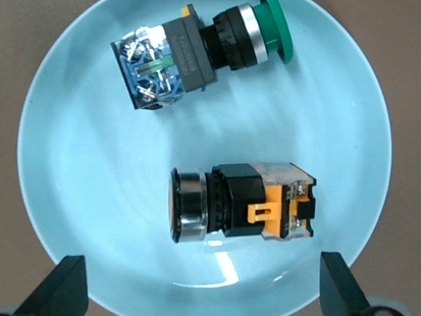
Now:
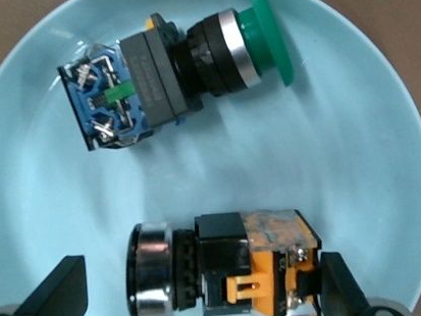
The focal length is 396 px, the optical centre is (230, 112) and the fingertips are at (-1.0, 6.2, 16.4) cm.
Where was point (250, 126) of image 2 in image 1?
[252, 96]
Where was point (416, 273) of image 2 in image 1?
[374, 208]
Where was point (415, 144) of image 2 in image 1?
[377, 112]
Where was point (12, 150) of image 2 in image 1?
[56, 110]
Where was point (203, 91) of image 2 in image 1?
[224, 65]
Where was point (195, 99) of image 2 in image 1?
[215, 72]
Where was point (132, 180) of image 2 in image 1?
[157, 138]
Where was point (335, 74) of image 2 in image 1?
[318, 58]
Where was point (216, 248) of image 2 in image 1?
[239, 184]
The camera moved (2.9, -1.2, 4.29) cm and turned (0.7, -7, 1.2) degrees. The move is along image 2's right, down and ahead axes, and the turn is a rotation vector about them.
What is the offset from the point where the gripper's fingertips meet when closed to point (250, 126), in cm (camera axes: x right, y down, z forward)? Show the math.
In image 1: (252, 96)
Lens distortion: small
Corrected for the turn = (252, 96) rotated by (-0.7, 7, -1.2) degrees = (301, 100)
Parallax in x = 301 - 250 = 51 px
Pixels from centre = 301 - 230 = 71 px
Depth = (focal length * move right - pixels from centre * move ahead) / parallax = (396 * 2.9 - 71 * 4.29) / 51 = (1148.4 - 304.59) / 51 = 843.81 / 51 = 16.5 cm
Right of the camera = (x - centre x) * depth / focal length = (250 - 230) * 16.5 / 396 = 0.8 cm
Down from the camera = (y - centre y) * depth / focal length = (126 - 112) * 16.5 / 396 = 0.6 cm
Offset = (right, down, depth) - fingertips = (0.8, 0.6, 16.5) - (-1.0, 6.2, 16.4) = (1.8, -5.6, 0.1) cm
If I closed now, would that point be between the fingertips? no
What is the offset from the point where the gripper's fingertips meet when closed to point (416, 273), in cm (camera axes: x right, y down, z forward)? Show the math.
In image 1: (374, 208)
Lens distortion: small
Corrected for the turn = (374, 208) rotated by (-0.7, 7, -1.2) degrees = (434, 215)
Parallax in y = 215 - 273 = -58 px
Pixels from centre = 215 - 112 = 103 px
Depth = (focal length * move down - pixels from centre * move ahead) / parallax = (396 * (-1.2) - 103 * 4.29) / (-58) = (-475.2 - 441.87) / (-58) = -917.07 / (-58) = 15.8 cm
Right of the camera = (x - centre x) * depth / focal length = (416 - 230) * 15.8 / 396 = 7.4 cm
Down from the camera = (y - centre y) * depth / focal length = (273 - 112) * 15.8 / 396 = 6.4 cm
Offset = (right, down, depth) - fingertips = (7.4, 6.4, 15.8) - (-1.0, 6.2, 16.4) = (8.4, 0.2, -0.6) cm
If I closed now, would that point be between the fingertips? no
